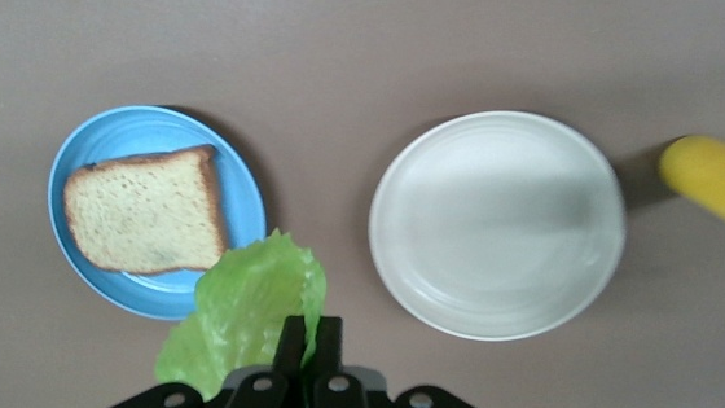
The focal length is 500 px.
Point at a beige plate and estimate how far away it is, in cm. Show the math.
Pixel: (496, 224)
Opposite edges: (368, 226), (625, 226)
Apparent span = 625 - 368 = 257 px
True span ≈ 20.2 cm
Depth = focal length × true span / apparent span = 500 × 20.2 / 257 = 39.3 cm
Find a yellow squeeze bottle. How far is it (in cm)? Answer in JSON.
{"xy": [716, 183], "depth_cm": 32.8}
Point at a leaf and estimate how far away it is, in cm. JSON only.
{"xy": [244, 312], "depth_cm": 15.0}
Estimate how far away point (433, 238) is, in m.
0.43
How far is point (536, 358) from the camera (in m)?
0.46
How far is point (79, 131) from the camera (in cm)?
41.8
